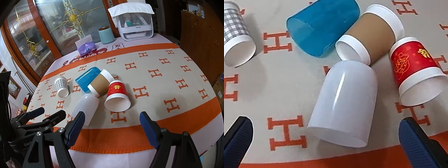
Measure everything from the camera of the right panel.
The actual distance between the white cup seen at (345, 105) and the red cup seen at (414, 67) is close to 10.0 cm.
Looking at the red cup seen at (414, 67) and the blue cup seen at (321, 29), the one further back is the blue cup.
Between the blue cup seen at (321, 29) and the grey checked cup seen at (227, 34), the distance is 12.8 cm.
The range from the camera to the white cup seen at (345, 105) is 19.1 cm.
